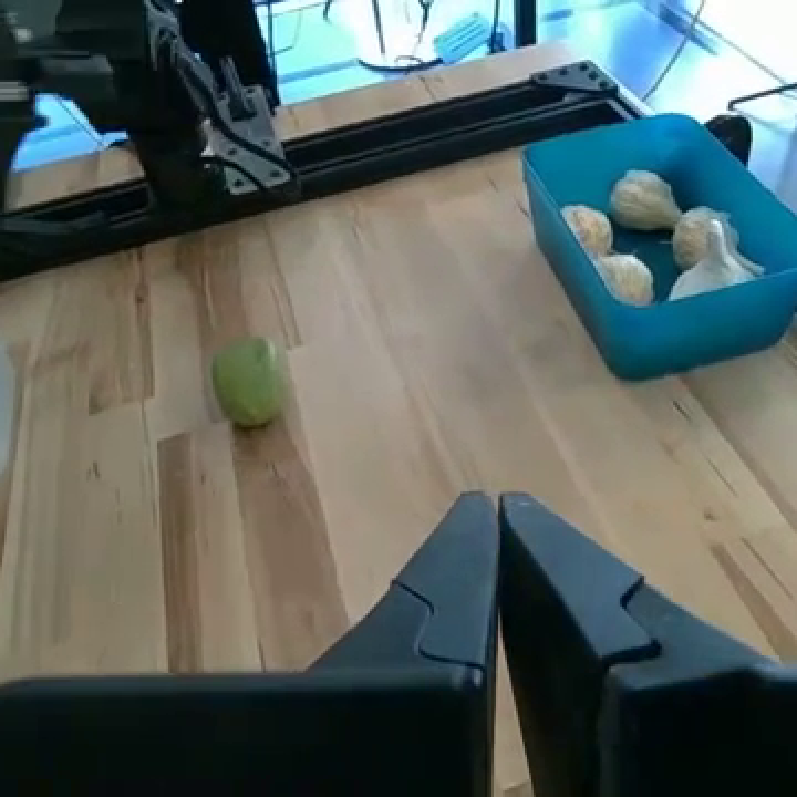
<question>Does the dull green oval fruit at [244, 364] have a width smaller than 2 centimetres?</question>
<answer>No</answer>
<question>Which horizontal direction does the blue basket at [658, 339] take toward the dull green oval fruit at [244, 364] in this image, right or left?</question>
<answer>Left</answer>
